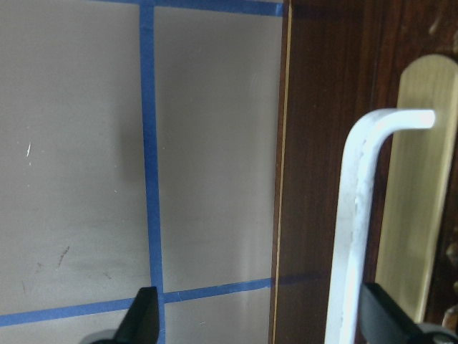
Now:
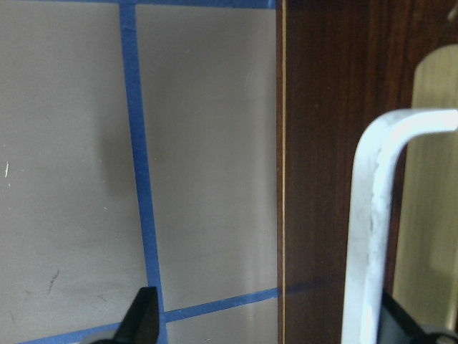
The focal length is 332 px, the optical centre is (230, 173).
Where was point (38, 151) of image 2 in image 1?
[58, 134]
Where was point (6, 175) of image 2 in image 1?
[27, 155]
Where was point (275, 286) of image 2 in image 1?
[269, 276]
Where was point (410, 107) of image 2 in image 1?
[395, 107]
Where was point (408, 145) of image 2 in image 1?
[389, 141]
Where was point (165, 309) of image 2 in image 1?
[164, 291]
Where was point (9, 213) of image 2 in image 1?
[28, 190]
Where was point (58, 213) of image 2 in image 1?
[72, 192]
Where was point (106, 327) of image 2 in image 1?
[108, 304]
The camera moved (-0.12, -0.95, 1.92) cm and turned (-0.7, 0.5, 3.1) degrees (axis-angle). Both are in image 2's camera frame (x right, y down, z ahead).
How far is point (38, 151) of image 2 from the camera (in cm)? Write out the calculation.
Match in image 1: (58, 134)
Lens distortion: small
With the camera's turn undone = (58, 134) rotated by (0.7, -0.5, -3.1) degrees = (52, 139)
Shift in x = 52 - 38 = 14 px
Pixels from centre = 52 - 230 = -178 px
Depth = (focal length · move right - pixels from centre · move ahead) / shift = (332 · (-0.12) - (-178) · 1.92) / 14 = (-39.84 - (-341.76)) / 14 = 301.92 / 14 = 21.6 cm
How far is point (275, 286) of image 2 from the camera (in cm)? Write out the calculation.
Match in image 1: (269, 276)
Lens distortion: small
With the camera's turn undone = (269, 276) rotated by (0.7, -0.5, -3.1) degrees = (271, 269)
Shift in y = 269 - 286 = -17 px
Pixels from centre = 269 - 173 = 96 px
Depth = (focal length · move down - pixels from centre · move ahead) / shift = (332 · (-0.95) - 96 · 1.92) / (-17) = (-315.4 - 184.32) / (-17) = -499.72 / (-17) = 29.4 cm
